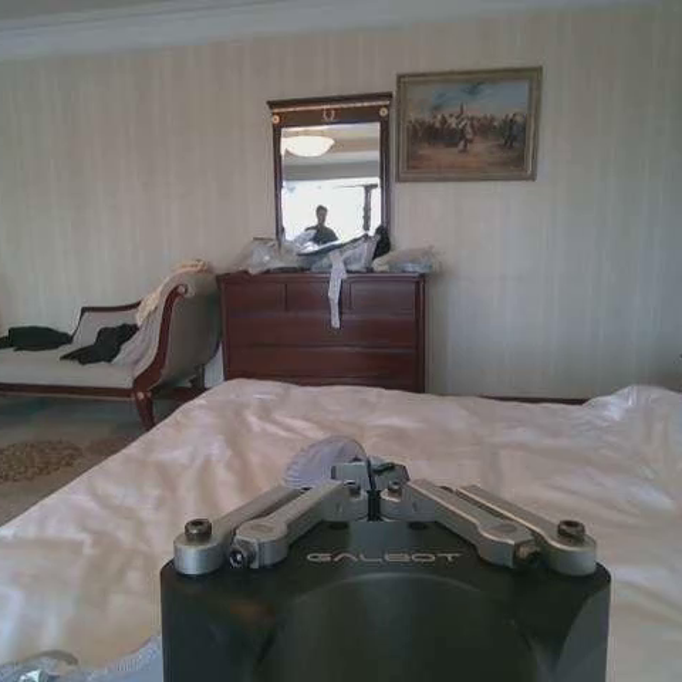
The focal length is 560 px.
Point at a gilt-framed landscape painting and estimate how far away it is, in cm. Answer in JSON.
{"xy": [468, 122], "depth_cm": 322.7}
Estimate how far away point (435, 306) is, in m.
3.46
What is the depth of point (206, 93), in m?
3.50
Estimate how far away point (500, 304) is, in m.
3.39
